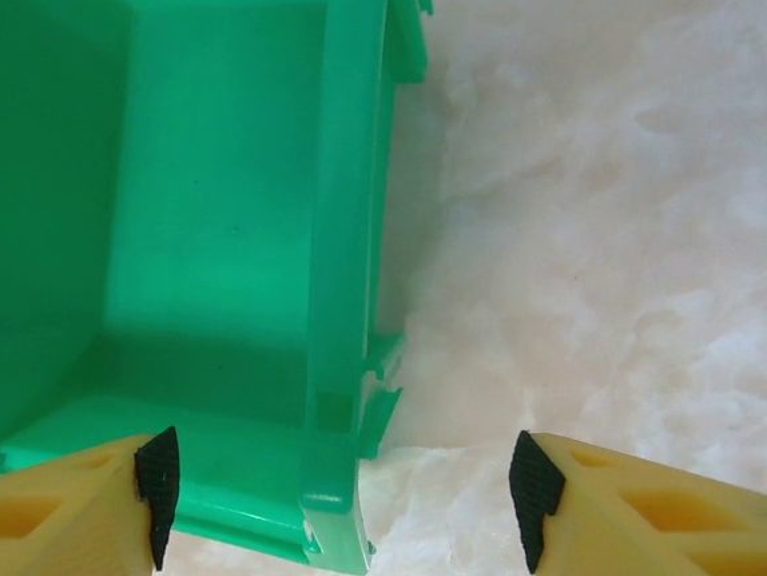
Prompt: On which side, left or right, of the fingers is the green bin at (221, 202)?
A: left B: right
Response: A

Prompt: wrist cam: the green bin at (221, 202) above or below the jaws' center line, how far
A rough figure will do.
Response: 11 millimeters up

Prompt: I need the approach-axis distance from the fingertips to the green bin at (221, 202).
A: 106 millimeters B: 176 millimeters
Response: A

